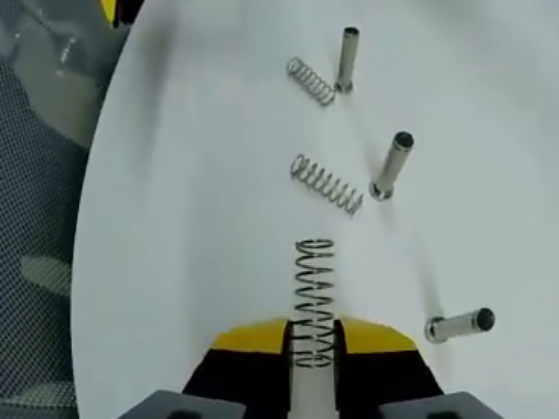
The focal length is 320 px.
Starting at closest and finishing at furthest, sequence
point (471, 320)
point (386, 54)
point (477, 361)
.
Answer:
point (471, 320), point (477, 361), point (386, 54)

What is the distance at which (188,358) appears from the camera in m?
0.171

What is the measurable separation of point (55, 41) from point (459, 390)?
1.506 feet

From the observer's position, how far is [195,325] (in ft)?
0.590

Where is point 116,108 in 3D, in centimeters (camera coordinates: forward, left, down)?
(25.8, 15.0, -8.8)

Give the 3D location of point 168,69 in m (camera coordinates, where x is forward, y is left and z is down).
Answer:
(0.276, 0.109, -0.131)

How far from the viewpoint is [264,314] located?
0.181 meters

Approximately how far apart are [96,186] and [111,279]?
0.254 ft

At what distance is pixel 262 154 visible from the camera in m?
0.228

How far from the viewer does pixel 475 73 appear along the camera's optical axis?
0.855 ft

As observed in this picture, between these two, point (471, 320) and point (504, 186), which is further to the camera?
point (504, 186)

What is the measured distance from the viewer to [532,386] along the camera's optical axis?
142 millimetres

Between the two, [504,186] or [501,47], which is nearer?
[504,186]

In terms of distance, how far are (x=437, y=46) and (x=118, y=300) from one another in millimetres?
368

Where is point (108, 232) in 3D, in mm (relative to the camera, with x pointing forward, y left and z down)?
(207, 121, 18)

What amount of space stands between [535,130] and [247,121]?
267 mm

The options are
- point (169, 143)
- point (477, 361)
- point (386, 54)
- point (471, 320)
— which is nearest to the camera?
point (471, 320)

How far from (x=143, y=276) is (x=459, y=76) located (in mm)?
318

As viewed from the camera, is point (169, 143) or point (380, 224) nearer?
point (380, 224)

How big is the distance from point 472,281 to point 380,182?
9.2 centimetres

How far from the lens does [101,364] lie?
0.551ft

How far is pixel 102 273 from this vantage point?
195 mm

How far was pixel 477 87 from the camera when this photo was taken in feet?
0.825
